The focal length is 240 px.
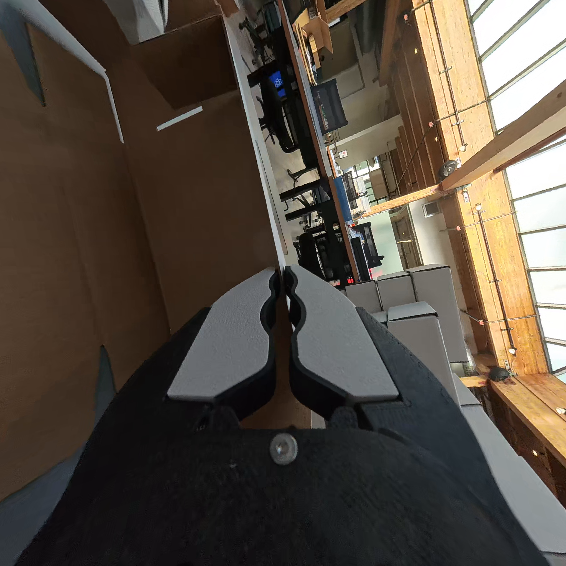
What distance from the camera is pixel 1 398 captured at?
10.0cm

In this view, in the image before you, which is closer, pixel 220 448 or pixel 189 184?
pixel 220 448

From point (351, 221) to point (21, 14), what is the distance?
1.601 meters

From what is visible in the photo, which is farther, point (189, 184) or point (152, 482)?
point (189, 184)

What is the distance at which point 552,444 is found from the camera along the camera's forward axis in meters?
3.643

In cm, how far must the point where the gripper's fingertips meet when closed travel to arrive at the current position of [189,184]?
9.1

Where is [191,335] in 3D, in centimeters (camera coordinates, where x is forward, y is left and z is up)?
(8.2, 3.2, -1.8)

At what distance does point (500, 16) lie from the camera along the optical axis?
456.0cm

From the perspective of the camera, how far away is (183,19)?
0.159 meters

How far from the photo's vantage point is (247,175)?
0.483 feet

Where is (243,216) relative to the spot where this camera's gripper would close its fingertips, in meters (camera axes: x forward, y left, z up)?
(0.005, 0.025, 0.035)

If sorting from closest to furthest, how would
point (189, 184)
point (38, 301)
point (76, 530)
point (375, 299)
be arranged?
point (76, 530) → point (38, 301) → point (189, 184) → point (375, 299)

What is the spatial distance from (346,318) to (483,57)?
7999 mm

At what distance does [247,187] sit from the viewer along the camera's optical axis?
148mm

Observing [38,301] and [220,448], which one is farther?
[38,301]

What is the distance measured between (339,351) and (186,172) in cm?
15.7

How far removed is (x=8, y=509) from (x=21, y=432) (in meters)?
0.027

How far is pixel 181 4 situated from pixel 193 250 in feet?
0.523

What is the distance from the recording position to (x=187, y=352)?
0.250 ft

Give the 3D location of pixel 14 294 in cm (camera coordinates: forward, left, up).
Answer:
(11.1, 12.6, -0.5)

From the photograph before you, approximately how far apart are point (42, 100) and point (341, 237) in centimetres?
171.8

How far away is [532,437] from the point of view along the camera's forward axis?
463.0 cm

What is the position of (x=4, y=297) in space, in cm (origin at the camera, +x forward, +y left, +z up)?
(10.8, 12.6, -0.7)

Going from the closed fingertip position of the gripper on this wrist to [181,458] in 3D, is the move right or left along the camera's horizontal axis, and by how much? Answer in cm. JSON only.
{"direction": "left", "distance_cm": 2.1}

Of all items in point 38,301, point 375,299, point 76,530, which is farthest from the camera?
point 375,299

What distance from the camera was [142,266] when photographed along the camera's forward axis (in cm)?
17.8

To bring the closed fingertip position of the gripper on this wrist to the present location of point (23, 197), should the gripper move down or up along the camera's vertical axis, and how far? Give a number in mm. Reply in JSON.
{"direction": "up", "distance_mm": 36}
